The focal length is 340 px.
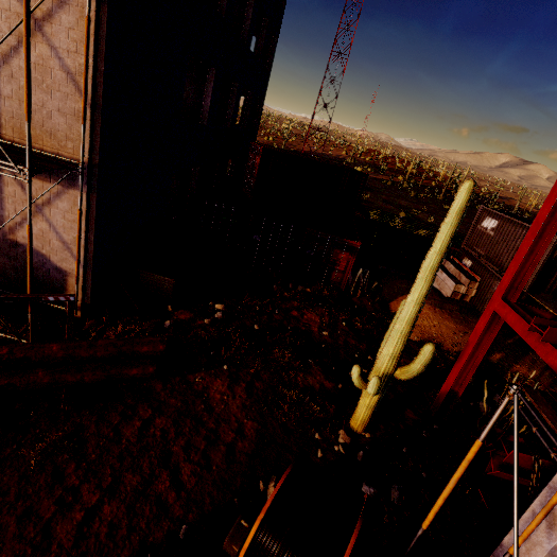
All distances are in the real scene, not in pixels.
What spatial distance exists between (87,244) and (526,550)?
10996mm

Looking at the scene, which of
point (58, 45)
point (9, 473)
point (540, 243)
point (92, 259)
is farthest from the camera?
point (92, 259)

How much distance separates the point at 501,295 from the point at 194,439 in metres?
7.77

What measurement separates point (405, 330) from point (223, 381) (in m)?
4.65

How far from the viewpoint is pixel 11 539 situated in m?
5.18

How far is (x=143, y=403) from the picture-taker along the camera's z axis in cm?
780

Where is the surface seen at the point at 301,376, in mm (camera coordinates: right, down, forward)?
(670, 2727, 9674)

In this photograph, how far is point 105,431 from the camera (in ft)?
23.0

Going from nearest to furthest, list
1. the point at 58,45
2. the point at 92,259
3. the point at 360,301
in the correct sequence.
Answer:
1. the point at 58,45
2. the point at 92,259
3. the point at 360,301

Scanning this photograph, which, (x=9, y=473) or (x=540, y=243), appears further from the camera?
(x=540, y=243)

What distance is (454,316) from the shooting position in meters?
15.5

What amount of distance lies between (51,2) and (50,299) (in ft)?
20.0

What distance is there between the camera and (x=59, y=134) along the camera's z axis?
776cm

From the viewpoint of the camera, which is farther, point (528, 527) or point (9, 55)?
point (9, 55)

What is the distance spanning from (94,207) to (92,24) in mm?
3905

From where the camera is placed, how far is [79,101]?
24.4 ft

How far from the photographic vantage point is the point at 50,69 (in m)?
7.24

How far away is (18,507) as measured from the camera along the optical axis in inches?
218

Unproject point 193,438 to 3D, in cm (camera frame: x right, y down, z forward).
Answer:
(-177, 334, 733)

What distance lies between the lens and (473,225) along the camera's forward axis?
763 inches

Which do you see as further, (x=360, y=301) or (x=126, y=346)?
(x=360, y=301)

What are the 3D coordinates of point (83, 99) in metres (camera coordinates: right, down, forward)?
(-4.15, -3.83, 7.14)

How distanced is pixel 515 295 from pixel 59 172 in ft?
37.3
